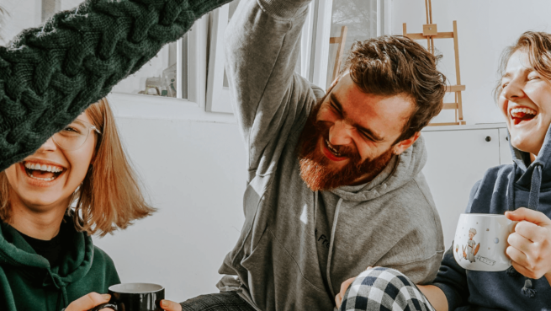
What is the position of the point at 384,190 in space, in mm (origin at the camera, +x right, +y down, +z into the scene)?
(263, 86, 1363)

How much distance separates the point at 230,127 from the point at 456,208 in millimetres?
1460

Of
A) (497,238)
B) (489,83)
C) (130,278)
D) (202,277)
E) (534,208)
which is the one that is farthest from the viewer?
(489,83)

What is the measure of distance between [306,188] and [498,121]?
2.19 metres

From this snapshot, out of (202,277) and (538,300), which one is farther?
(202,277)

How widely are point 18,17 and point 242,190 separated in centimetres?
110

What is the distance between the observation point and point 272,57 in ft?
4.08

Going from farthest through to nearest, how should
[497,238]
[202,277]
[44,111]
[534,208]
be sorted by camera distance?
[202,277] > [534,208] > [497,238] > [44,111]

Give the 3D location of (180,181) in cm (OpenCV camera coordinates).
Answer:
(-31, 9, 184)

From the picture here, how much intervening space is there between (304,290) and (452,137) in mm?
1863

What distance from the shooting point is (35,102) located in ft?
2.39

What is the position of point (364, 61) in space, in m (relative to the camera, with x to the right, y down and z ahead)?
(0.21, -0.22, 1.35)

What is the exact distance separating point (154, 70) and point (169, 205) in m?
0.42

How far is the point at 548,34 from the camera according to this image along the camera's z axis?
1.30 metres

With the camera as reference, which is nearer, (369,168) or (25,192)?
(25,192)

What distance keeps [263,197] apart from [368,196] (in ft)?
0.84

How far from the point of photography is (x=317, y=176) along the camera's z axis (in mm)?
1322

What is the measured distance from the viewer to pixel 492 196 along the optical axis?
1.33m

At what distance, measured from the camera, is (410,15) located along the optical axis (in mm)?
3711

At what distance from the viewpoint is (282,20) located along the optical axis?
45.4 inches

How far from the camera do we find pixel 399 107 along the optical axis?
1.34 m

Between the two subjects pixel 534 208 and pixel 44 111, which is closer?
pixel 44 111

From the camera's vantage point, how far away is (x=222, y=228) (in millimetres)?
2044
